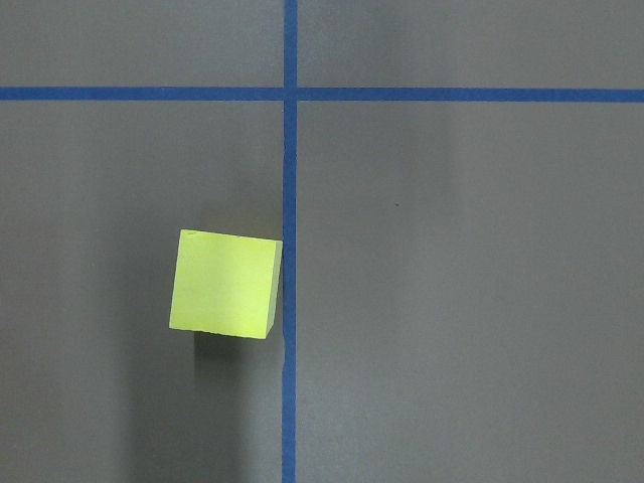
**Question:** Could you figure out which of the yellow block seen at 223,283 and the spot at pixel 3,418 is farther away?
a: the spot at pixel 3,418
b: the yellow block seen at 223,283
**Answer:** a: the spot at pixel 3,418

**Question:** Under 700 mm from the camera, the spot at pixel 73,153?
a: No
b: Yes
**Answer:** b: Yes

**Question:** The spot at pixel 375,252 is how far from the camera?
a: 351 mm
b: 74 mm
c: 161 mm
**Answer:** a: 351 mm

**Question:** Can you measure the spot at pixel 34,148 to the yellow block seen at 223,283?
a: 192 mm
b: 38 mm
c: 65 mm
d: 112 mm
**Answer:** a: 192 mm

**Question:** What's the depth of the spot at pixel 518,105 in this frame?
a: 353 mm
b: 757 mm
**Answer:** a: 353 mm

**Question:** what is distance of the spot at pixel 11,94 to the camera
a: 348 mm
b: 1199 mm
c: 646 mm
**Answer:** a: 348 mm

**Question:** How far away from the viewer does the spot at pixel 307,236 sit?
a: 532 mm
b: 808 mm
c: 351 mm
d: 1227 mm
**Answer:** c: 351 mm

